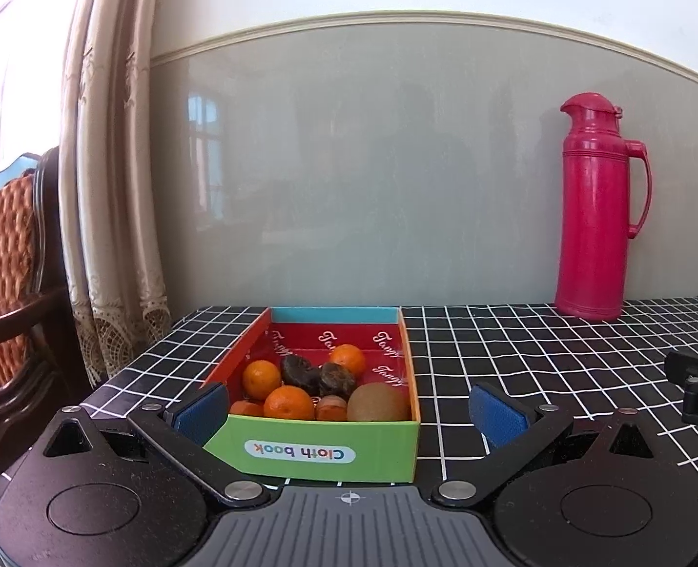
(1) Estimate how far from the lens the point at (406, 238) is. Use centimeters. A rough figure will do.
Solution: about 65 cm
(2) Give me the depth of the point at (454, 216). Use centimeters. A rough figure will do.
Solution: about 63 cm
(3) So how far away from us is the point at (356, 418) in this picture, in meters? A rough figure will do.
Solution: about 0.26 m
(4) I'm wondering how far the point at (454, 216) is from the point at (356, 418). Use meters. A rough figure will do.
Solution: about 0.46 m
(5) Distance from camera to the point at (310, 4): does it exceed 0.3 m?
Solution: yes
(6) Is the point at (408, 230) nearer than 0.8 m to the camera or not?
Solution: yes
